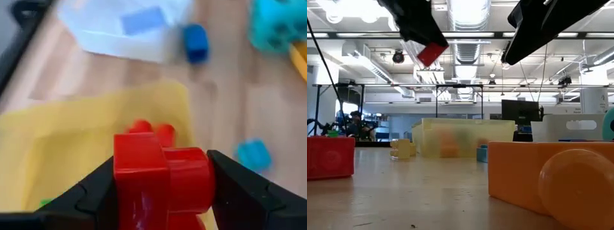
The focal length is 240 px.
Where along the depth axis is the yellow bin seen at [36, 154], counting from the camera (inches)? 14.0 inches
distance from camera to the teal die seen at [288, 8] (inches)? 12.3 inches
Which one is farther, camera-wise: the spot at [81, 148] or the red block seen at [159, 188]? The spot at [81, 148]
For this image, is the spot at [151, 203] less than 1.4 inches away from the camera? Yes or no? No
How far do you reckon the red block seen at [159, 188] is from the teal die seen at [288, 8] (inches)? 12.8 inches
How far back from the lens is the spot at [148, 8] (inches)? 18.1 inches
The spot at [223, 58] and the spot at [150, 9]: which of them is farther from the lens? The spot at [150, 9]
